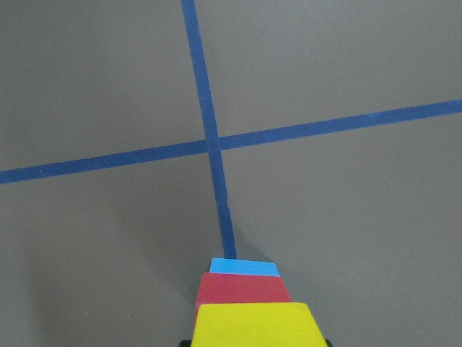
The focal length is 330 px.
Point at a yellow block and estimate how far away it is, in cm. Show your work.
Pixel: (270, 324)
Edge pixels: (195, 324), (315, 324)
Apparent span = 315 - 195 = 120 px
Actual span ~ 5.1 cm
Depth = focal length * actual span / apparent span = 330 * 5.1 / 120 = 14.0 cm
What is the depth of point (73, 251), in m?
0.267
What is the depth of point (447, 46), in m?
0.257
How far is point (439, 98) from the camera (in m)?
0.258
